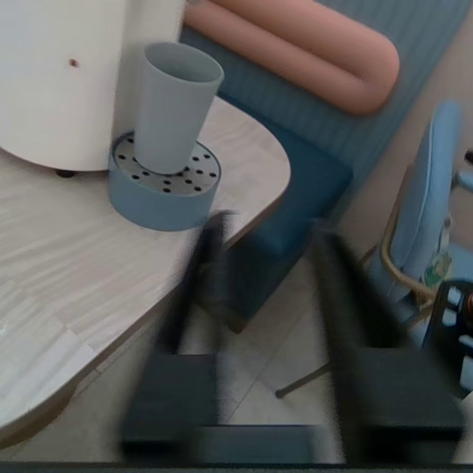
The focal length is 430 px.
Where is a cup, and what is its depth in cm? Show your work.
Position in the image: (165, 90)
Edge pixels: (170, 173), (186, 45)
Apparent span = √((186 - 170)² + (173 - 45)²) = 129 px
Real span ≈ 12.8 cm
Distance from the camera = focal length · real span / apparent span = 430 · 12.8 / 129 = 42.7 cm
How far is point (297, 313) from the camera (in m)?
1.48
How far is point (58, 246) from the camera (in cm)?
42.6
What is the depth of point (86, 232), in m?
0.45
